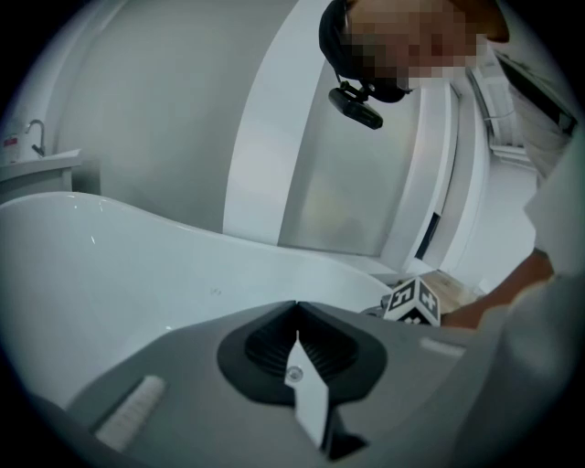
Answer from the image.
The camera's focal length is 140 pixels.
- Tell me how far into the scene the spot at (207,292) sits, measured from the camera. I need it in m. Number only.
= 0.425
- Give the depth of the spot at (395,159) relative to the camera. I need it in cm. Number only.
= 68.8
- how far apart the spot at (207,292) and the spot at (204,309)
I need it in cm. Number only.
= 7.9
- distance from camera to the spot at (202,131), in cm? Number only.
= 42.1
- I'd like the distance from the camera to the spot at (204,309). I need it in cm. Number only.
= 42.7
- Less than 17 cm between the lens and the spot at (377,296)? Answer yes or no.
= No
